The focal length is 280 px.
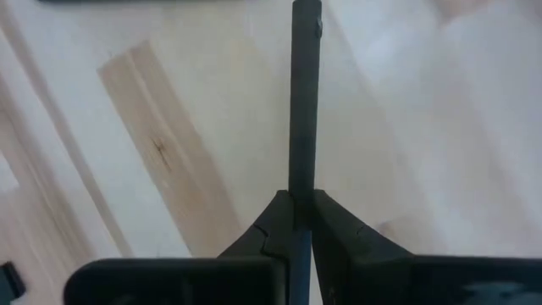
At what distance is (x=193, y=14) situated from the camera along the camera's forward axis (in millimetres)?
151

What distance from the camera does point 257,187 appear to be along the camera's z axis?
0.157 metres

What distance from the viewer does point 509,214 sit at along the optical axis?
0.140 meters

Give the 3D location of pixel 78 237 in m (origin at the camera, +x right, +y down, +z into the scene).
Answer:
(-0.126, 0.054, 0.177)

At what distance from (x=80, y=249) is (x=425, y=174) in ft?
0.707

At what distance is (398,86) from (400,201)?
0.060 m

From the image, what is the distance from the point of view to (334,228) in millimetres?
73

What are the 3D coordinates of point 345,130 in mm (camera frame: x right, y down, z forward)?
(39, -13, 147)

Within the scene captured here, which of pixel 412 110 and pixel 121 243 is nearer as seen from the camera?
pixel 412 110

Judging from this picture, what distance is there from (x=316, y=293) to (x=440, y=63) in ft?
0.461

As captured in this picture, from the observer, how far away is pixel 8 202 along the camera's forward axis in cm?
18.2

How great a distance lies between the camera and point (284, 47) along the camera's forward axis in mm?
147

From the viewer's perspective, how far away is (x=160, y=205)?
167mm

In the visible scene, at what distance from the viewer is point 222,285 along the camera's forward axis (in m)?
0.036

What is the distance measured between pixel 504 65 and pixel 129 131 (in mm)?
204

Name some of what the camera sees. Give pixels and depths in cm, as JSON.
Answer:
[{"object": "thin black pen", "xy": [306, 101], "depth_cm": 8.9}]

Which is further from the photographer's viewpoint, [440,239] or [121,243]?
[121,243]
